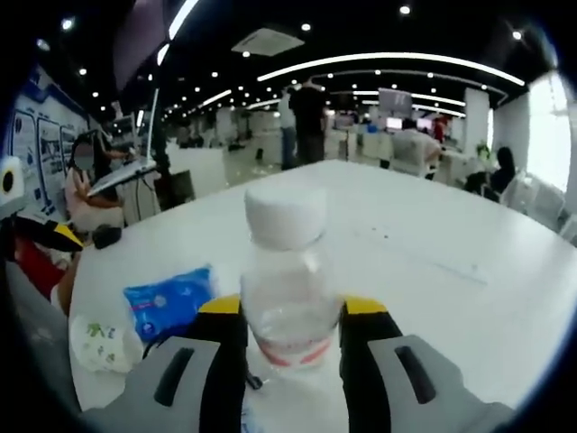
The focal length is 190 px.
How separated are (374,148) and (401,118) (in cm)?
184.5

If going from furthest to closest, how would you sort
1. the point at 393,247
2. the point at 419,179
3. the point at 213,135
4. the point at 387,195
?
the point at 213,135 > the point at 419,179 > the point at 387,195 > the point at 393,247

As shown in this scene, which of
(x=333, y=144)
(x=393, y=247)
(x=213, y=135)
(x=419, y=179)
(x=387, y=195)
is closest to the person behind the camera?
(x=393, y=247)

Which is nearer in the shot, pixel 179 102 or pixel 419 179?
pixel 419 179

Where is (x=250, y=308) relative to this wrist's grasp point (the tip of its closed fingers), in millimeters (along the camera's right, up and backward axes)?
(-32, 8, 44)

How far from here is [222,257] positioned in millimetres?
298

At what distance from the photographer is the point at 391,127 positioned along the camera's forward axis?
8.243 feet

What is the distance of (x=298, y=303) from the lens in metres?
0.080

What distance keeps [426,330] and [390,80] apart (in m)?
5.887

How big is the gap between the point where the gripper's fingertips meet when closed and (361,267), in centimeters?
16.8

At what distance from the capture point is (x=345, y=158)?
135.87 inches

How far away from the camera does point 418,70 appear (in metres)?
2.851

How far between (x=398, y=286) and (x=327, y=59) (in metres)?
4.529

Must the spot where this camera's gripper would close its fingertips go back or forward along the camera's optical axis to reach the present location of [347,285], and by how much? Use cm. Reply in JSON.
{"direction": "forward", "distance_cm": 10.8}

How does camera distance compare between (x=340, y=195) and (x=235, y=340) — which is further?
(x=340, y=195)

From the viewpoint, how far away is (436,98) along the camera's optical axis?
3.435 meters

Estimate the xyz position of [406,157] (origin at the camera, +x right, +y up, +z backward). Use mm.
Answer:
(1215, 590, -1730)

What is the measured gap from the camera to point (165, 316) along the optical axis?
16.7 centimetres

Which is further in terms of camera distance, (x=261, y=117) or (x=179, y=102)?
(x=261, y=117)

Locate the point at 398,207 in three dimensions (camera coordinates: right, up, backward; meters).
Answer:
(0.279, 0.014, -0.448)

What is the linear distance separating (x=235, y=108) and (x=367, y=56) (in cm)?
353.2

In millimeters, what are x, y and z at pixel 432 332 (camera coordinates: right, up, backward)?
(162, -139, -144)

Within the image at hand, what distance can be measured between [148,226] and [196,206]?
6.13 inches

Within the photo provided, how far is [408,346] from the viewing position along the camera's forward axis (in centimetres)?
4.8

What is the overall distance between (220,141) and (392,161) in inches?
166.65

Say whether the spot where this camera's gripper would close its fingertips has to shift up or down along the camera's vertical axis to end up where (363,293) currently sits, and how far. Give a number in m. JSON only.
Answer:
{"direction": "down", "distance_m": 0.049}

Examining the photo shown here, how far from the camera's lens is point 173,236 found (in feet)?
1.171
